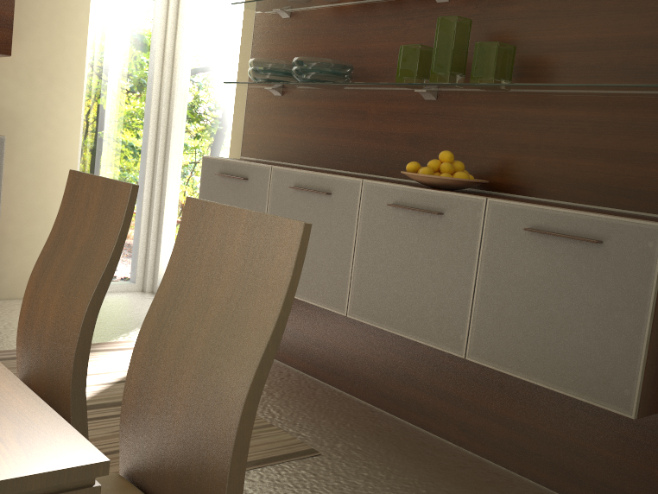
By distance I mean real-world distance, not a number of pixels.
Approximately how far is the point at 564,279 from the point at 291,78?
1832 millimetres

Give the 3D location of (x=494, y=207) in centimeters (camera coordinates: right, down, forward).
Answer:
(56, -13, 262)

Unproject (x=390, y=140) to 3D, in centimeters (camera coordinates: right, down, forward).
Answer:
(28, -48, 345)

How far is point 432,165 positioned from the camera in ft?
9.63

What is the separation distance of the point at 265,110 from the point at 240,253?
291 cm

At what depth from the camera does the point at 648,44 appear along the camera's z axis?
8.45 ft

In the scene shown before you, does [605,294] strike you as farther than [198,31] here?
No

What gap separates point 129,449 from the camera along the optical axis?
57.7 inches

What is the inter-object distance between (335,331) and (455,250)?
45.0 inches

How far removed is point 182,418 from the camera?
1332 millimetres

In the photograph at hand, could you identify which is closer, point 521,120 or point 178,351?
point 178,351

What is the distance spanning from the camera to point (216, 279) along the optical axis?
1383mm

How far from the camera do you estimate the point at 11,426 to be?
2.81 ft

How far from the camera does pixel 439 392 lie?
10.6 feet

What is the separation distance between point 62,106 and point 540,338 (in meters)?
3.41

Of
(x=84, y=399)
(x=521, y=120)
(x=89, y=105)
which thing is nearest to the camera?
(x=84, y=399)

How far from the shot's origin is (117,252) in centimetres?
167

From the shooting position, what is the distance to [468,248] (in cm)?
270

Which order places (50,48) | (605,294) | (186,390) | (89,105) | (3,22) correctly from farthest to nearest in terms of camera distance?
(89,105) > (50,48) > (3,22) > (605,294) > (186,390)

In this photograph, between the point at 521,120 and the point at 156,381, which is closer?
the point at 156,381

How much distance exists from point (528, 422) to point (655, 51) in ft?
4.56

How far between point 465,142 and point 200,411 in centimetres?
212

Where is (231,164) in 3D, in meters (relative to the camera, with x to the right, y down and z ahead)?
(-0.49, -0.41, 3.80)
